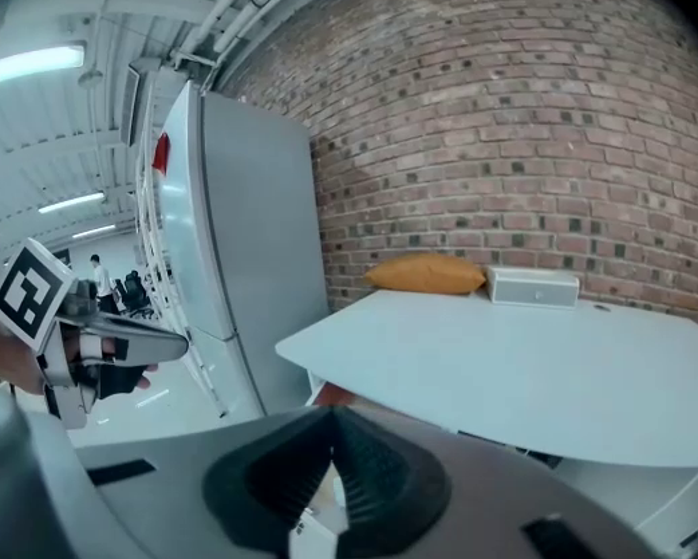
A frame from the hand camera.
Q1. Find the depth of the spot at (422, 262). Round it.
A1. 0.62 m

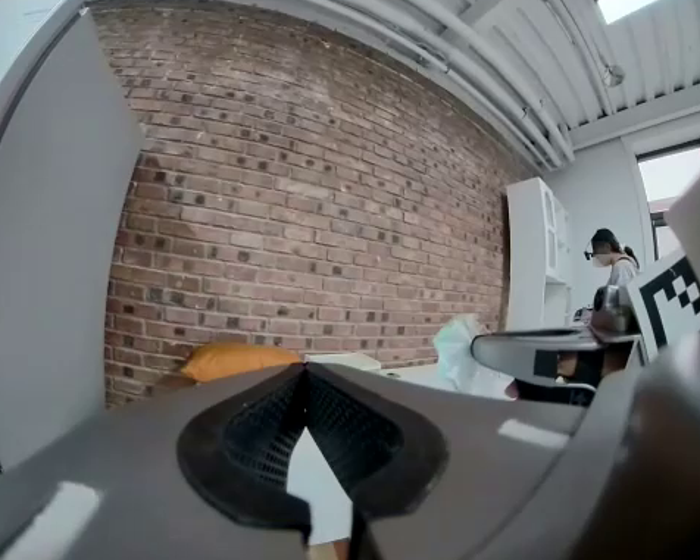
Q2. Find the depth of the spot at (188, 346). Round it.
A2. 0.62 m

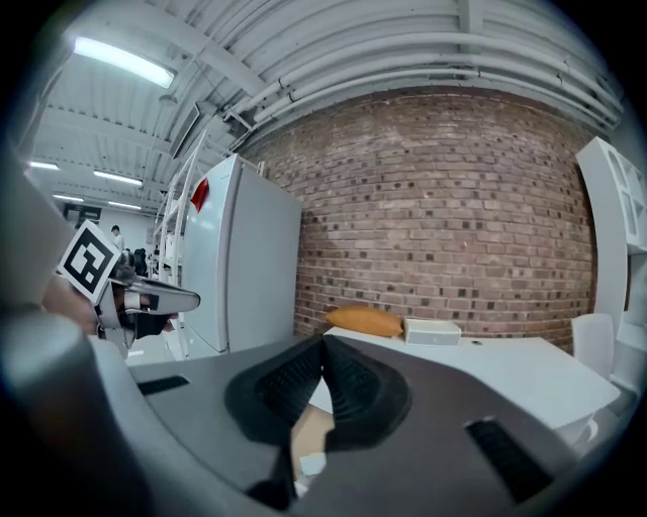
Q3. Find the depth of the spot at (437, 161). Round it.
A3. 0.70 m

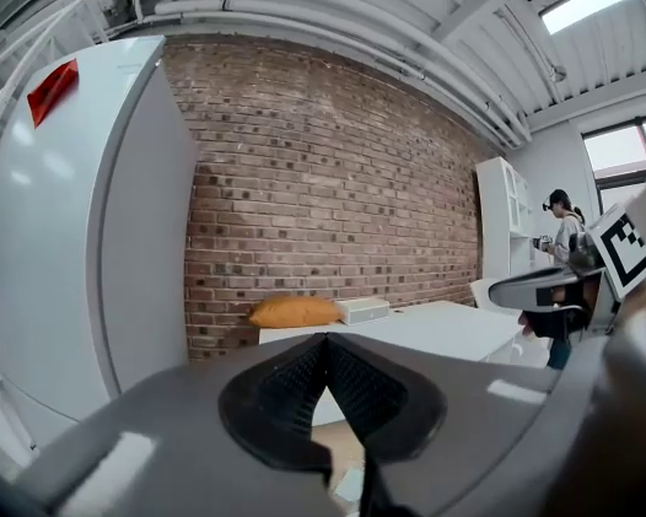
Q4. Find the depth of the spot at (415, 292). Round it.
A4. 1.16 m

